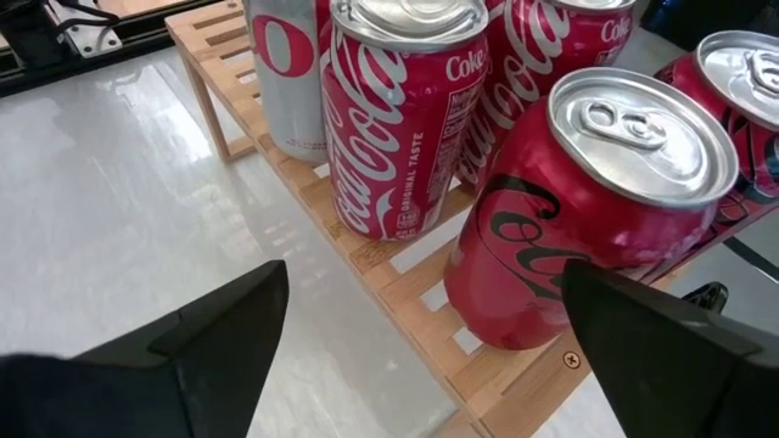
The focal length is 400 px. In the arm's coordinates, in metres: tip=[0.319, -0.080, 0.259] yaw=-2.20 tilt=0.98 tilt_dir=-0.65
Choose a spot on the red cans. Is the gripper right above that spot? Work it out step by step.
Red cans: at (402, 122)
Spot straight below the gripper: (387, 427)
Error right in the image ~ -0.007 m (as if seen from straight overhead; perspective puts the point's pixel right of the landing spot)
Error up in the image ~ 0.062 m
Image right, in the arm's axes = (cos(yaw), sin(yaw)) = (cos(-2.20), sin(-2.20)) = (-0.589, -0.808)
Image up, in the arm's axes = (-sin(yaw), cos(yaw)) = (0.808, -0.589)
Move = error right * image right + error up * image up = -0.007 * (-0.589, -0.808) + 0.062 * (0.808, -0.589) = (0.054, -0.031) m
Target = tip + move = (0.319, -0.080) + (0.054, -0.031) = (0.373, -0.111) m
Length of the move = sqrt(0.054**2 + (-0.031)**2) = 0.062 m
Lined up (within 0.02 m)? 0.062 >= 0.02, so no
